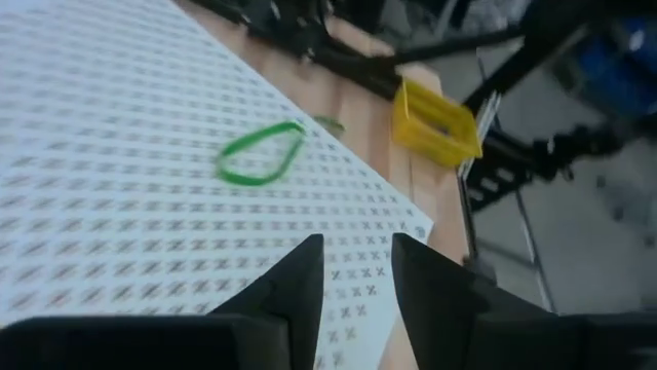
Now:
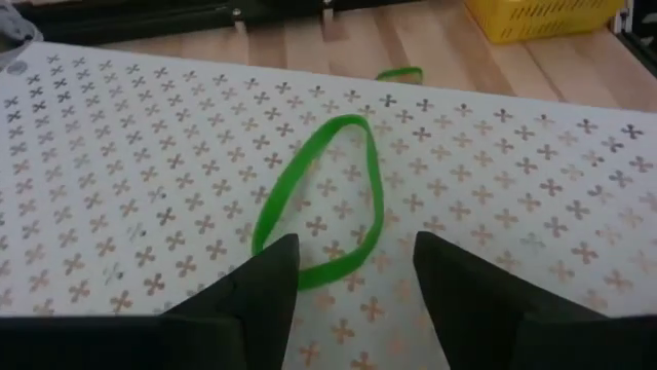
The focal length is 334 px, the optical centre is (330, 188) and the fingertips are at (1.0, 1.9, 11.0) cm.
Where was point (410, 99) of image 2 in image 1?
[326, 140]
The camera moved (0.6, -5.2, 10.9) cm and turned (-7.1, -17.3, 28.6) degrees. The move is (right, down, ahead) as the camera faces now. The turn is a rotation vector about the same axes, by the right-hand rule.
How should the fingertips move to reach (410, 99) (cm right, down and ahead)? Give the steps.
Same point in image 1: (326, 140)
Lens distortion: too large to triangulate
Estimated depth ≈ 13.8 cm
Right of the camera = (x − centre x) × depth ÷ focal length = (410 − 330) × 13.8 ÷ 334 = 3.3 cm
Down from the camera = (y − centre y) × depth ÷ focal length = (99 − 188) × 13.8 ÷ 334 = -3.7 cm
From the fingertips = (right, down, depth) − fingertips = (3.3, -3.7, 13.8) − (1.0, 1.9, 11.0) = (2.3, -5.6, 2.8) cm
Would the fingertips close on that exact spot? no
